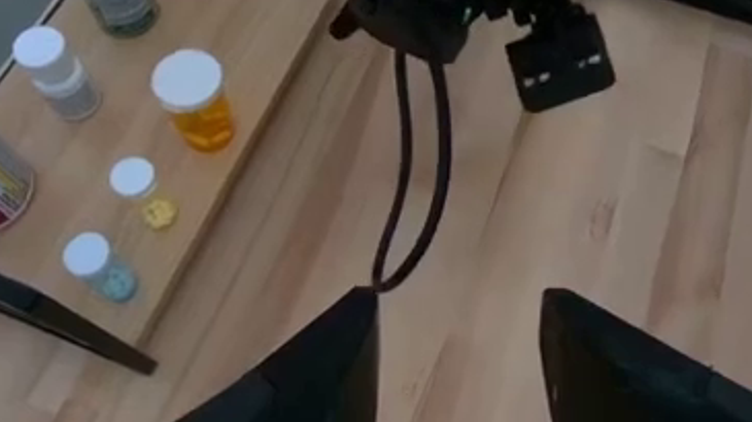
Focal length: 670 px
If a scanner read the photo column by column starting from the left, which would it reach first: the white cap at pixel column 188, row 71 or the white-capped bottle at pixel column 56, row 68?

The white-capped bottle

If a box is put right beside the white cap at pixel column 188, row 71 on its right-hand side in the picture, is it horizontally closer to the white-capped bottle at pixel column 56, row 68 than the white cap at pixel column 188, row 71 is?

No

If the pale round cap at pixel column 87, row 254 gets towed away from the middle of the image, which side goes first, right or left?

Left

